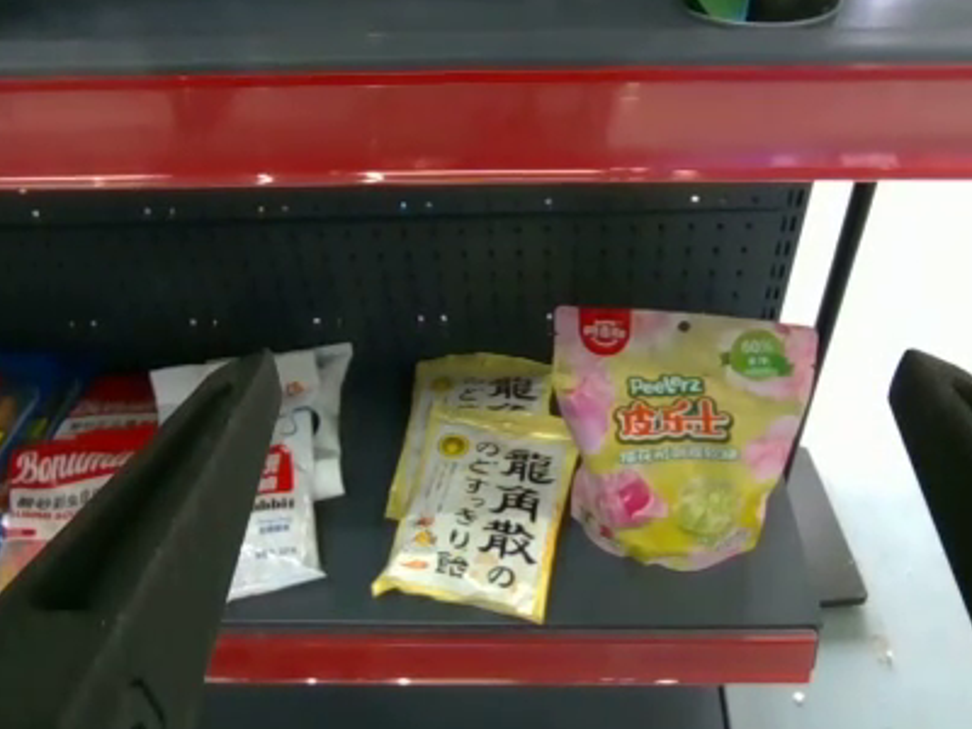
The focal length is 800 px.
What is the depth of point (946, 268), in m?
1.67
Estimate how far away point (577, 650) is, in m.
0.58
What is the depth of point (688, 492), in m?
0.57
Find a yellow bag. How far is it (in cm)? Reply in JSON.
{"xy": [470, 560], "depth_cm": 60.0}
